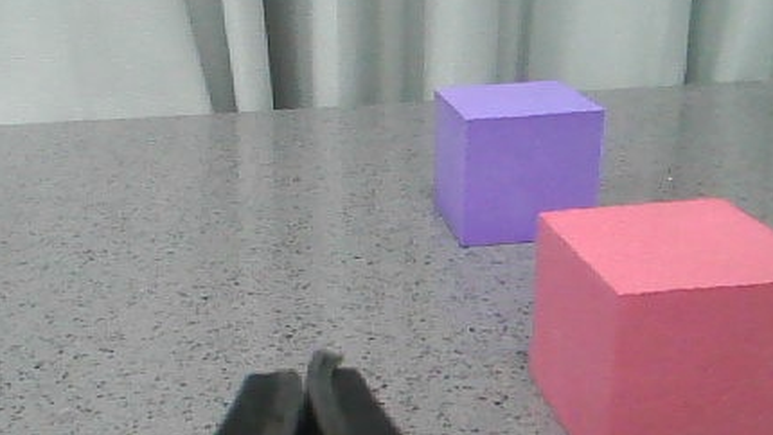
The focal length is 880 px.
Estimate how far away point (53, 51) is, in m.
0.626
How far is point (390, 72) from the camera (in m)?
0.680
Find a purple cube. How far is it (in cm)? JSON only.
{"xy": [515, 160], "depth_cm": 38.3}
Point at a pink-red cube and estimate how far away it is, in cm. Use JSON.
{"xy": [676, 338], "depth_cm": 22.6}
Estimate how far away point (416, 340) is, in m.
0.319
